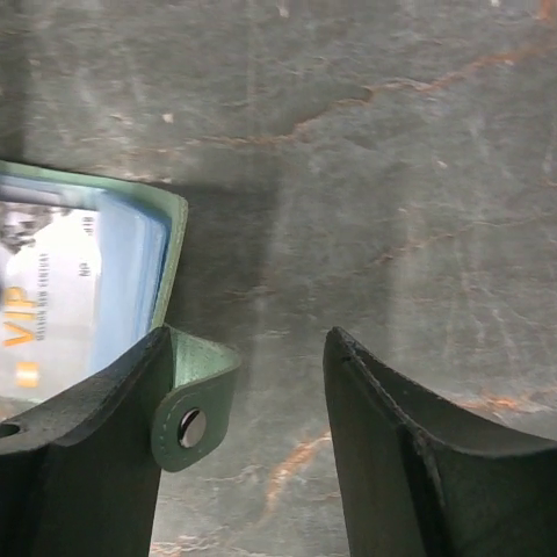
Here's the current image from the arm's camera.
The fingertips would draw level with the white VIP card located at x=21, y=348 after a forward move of 31 mm.
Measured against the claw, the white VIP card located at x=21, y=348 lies left.
